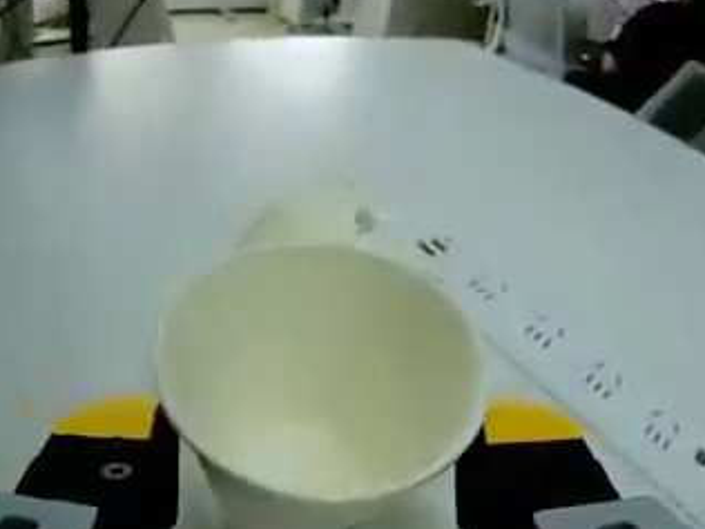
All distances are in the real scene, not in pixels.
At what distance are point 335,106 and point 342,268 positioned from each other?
36.2 cm

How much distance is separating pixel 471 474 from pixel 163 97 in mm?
426

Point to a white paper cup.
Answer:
(317,385)

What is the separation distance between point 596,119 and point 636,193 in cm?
24.6

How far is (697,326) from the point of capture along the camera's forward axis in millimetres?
260

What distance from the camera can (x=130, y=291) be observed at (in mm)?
212

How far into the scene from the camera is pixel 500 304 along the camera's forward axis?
25.4cm

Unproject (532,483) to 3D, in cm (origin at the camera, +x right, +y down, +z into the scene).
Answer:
(3.4, 4.2, 7.8)

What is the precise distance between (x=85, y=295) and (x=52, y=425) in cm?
7.5

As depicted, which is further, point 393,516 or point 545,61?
point 545,61

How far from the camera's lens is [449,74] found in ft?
2.07

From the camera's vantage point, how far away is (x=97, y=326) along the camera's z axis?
19.1cm

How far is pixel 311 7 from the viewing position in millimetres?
3862

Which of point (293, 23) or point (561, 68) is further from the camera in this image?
point (293, 23)

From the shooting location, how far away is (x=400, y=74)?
584 mm

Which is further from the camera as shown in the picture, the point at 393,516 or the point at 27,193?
the point at 27,193

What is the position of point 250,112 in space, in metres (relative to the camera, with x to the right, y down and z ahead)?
(-0.091, -0.137, 0.405)

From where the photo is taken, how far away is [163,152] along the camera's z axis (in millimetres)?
322
